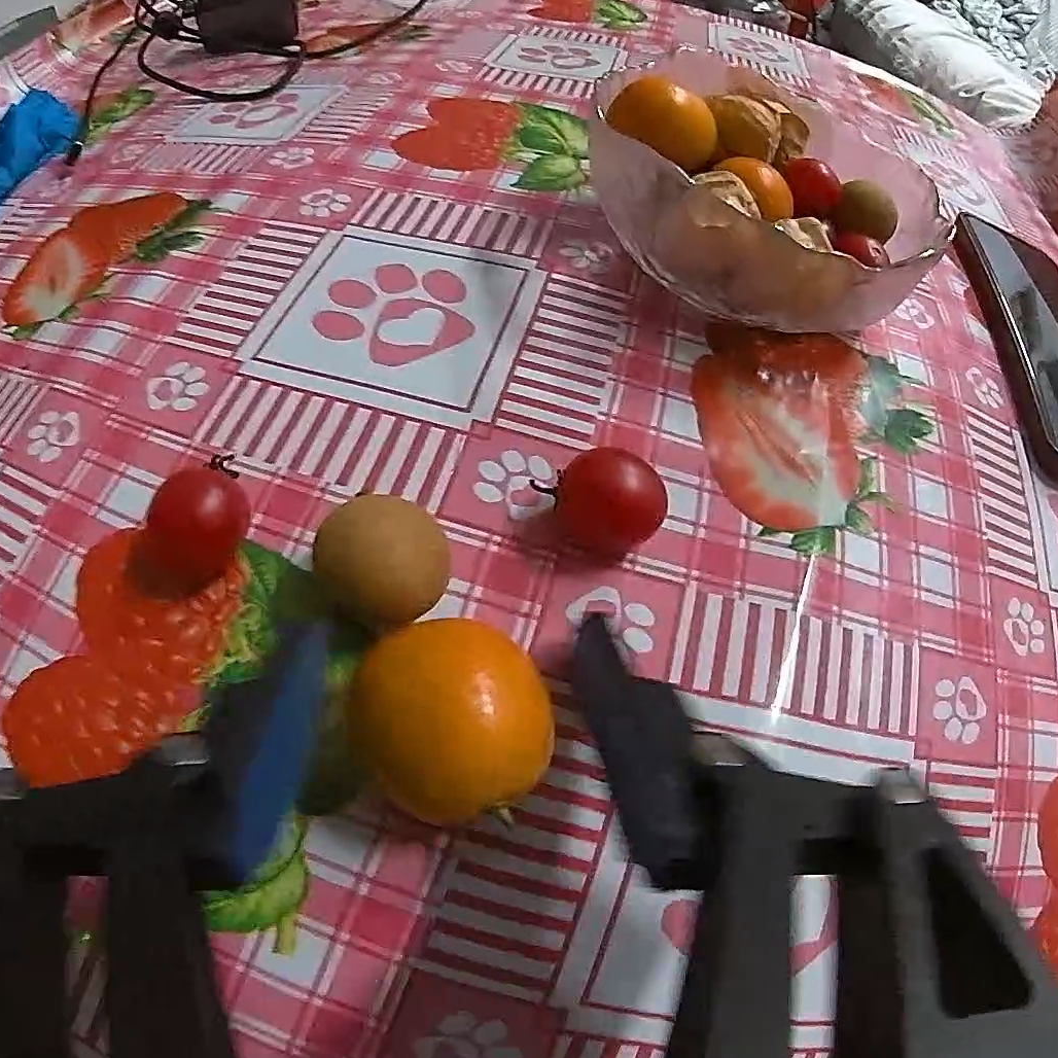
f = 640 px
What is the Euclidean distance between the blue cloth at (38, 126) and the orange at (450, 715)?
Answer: 343 mm
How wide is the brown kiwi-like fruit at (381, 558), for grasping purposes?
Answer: 26 mm
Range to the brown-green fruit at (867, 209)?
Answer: 166 mm
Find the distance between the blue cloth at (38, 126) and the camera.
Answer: 247 mm
